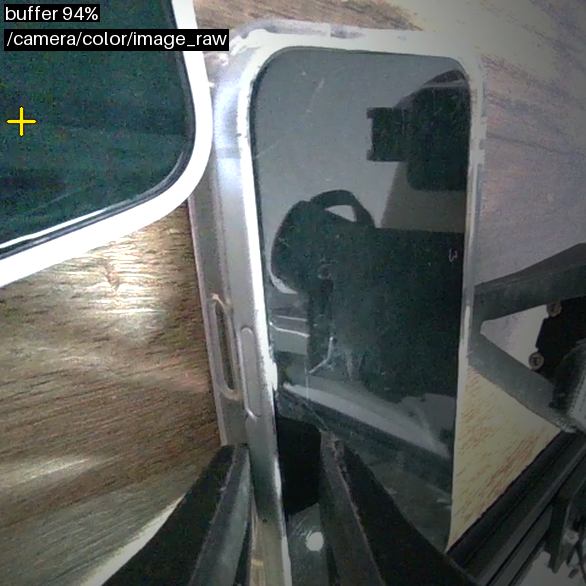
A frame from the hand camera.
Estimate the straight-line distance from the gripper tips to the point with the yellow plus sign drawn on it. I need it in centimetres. Approx. 7.5 centimeters.
